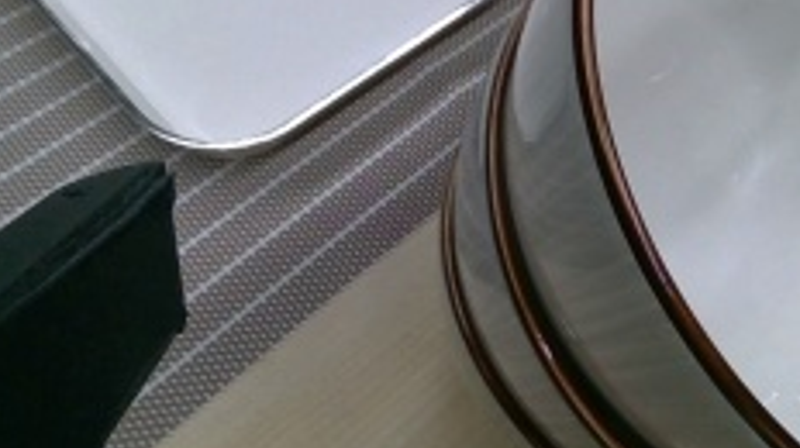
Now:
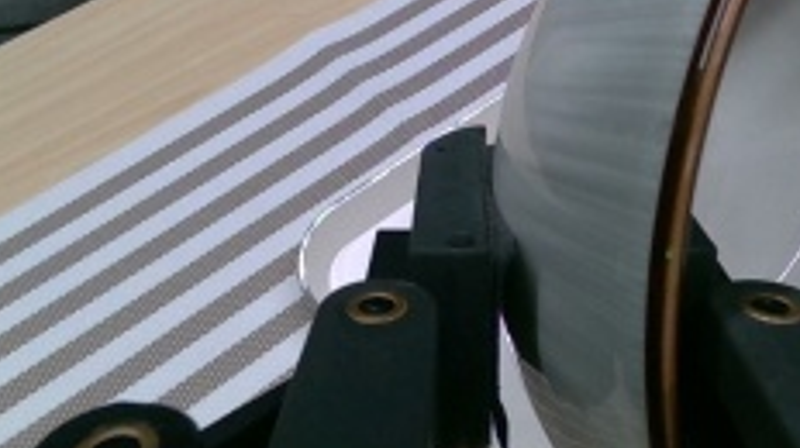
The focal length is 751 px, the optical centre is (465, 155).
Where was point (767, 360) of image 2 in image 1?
on the gripper
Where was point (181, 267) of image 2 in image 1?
out of view
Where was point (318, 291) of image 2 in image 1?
out of view
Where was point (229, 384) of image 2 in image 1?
out of view
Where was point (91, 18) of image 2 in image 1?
out of view
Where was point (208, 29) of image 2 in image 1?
out of view
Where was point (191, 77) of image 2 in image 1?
out of view
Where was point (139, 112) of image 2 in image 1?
out of view
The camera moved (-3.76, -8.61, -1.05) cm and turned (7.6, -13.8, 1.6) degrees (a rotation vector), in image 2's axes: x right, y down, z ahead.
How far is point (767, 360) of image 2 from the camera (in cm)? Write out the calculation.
In image 1: it moves with the camera, so can't triangulate
Estimated depth ≈ 6.4 cm
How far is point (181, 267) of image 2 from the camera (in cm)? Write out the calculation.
In image 1: out of view, so can't triangulate
Estimated depth ≈ 31.3 cm
